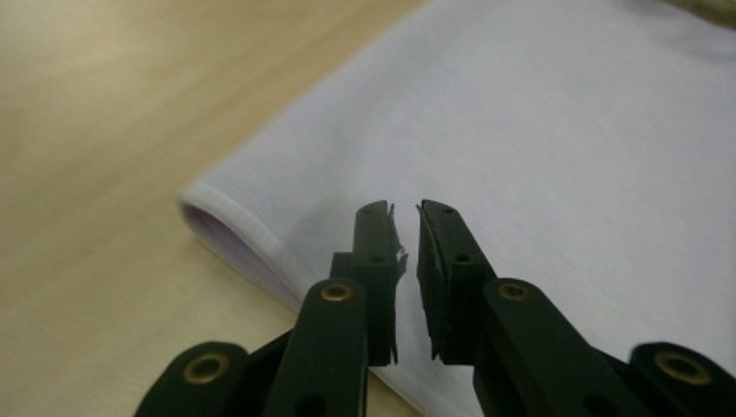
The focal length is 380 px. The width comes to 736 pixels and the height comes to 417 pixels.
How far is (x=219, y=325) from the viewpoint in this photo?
118mm

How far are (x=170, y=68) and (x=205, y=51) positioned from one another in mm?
19

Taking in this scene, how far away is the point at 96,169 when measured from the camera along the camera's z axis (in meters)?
0.134

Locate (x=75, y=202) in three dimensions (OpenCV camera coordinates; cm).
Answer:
(-9.9, -0.2, 12.6)

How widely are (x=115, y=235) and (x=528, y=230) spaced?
16.2 centimetres

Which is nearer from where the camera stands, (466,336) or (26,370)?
(466,336)

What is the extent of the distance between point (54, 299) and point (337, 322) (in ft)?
0.332

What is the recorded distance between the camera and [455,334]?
7.5cm

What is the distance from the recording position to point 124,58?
0.161m

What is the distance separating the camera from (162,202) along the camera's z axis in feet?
0.439

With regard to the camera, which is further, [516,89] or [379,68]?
[516,89]

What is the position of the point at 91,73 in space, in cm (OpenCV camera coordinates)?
(-11.3, -5.5, 15.3)

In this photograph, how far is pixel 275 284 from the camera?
0.126 metres

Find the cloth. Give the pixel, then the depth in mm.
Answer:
(538, 148), 194 mm

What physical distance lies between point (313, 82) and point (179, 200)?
3.56 inches

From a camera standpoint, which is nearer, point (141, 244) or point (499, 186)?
point (141, 244)

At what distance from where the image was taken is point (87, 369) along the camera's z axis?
10.4 centimetres

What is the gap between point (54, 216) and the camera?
12.2 centimetres
